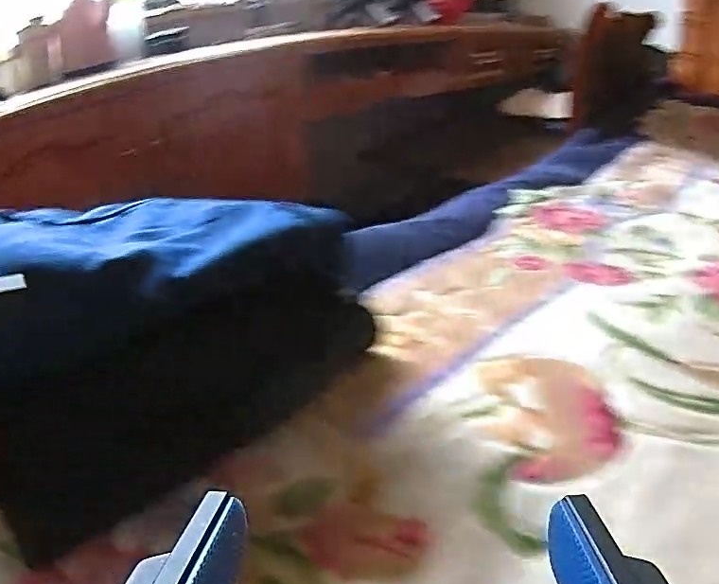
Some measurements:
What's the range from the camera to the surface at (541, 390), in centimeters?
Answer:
~43.6 centimeters.
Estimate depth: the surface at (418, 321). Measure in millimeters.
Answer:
~537 millimeters.
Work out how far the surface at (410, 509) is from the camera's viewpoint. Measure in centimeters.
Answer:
~33.7 centimeters.
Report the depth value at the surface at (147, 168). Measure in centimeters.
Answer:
~103.5 centimeters.
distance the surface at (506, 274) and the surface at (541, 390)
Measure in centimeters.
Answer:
~20.5 centimeters.
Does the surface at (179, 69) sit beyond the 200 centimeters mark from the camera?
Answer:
Nope.
